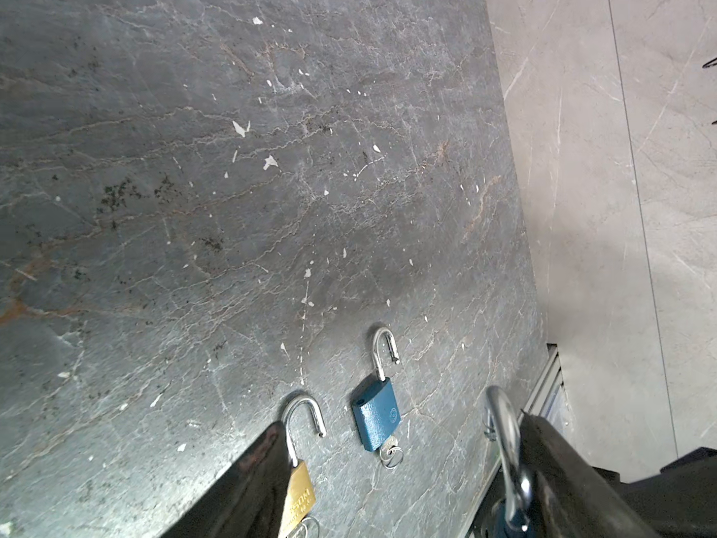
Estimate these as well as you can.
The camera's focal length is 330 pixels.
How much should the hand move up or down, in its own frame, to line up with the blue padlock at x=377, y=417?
Down 126 millimetres.
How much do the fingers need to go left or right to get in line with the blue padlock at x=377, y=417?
Left 21 millimetres.
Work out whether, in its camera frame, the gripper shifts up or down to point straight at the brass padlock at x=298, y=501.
Down.
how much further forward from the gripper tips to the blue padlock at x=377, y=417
Approx. 109 millimetres.
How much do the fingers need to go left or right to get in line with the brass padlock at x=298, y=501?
Left 64 millimetres.
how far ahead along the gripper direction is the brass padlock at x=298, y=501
Approx. 53 millimetres.
